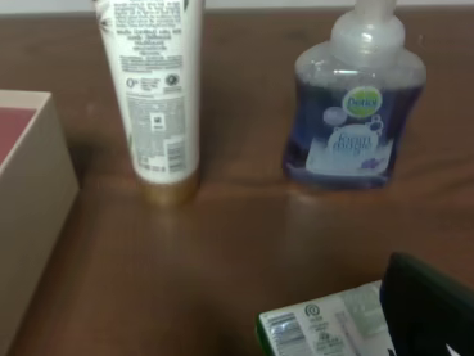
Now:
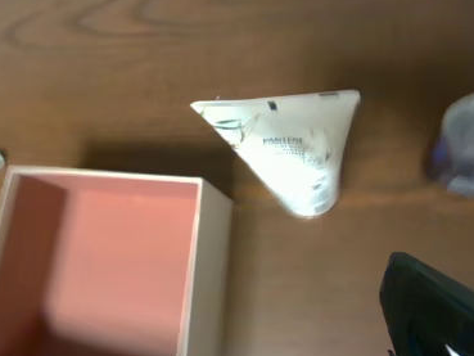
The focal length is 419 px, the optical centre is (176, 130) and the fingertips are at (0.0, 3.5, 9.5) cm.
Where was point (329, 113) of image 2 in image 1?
out of view
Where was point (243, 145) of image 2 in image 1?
out of view
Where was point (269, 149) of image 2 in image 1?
out of view
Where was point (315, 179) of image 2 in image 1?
[170, 58]
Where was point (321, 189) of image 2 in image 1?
[176, 95]
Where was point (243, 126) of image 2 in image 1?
out of view
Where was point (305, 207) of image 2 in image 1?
[155, 144]
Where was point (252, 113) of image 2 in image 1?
out of view
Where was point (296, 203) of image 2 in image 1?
[145, 135]
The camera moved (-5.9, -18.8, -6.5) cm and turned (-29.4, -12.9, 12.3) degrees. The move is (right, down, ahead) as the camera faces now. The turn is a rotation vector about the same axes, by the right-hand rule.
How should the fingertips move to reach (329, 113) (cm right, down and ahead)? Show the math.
Same point in image 1: out of view, so can't triangulate
Depth: about 19.3 cm
Right of the camera = (x - centre x) * depth / focal length = (329 - 176) * 19.3 / 419 = 7.0 cm
Down from the camera = (y - centre y) * depth / focal length = (113 - 130) * 19.3 / 419 = -0.8 cm
Offset = (right, down, depth) - fingertips = (7.0, -0.8, 19.3) - (0.0, 3.5, 9.5) = (7.0, -4.3, 9.8) cm
Is that point where the fingertips would close? no
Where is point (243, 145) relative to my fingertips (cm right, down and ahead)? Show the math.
Same point in image 1: out of view, so can't triangulate
Depth: about 23.0 cm
Right of the camera = (x - centre x) * depth / focal length = (243 - 176) * 23.0 / 419 = 3.7 cm
Down from the camera = (y - centre y) * depth / focal length = (145 - 130) * 23.0 / 419 = 0.8 cm
Offset = (right, down, depth) - fingertips = (3.7, 0.8, 23.0) - (0.0, 3.5, 9.5) = (3.7, -2.7, 13.5) cm
Is that point where the fingertips would close? no
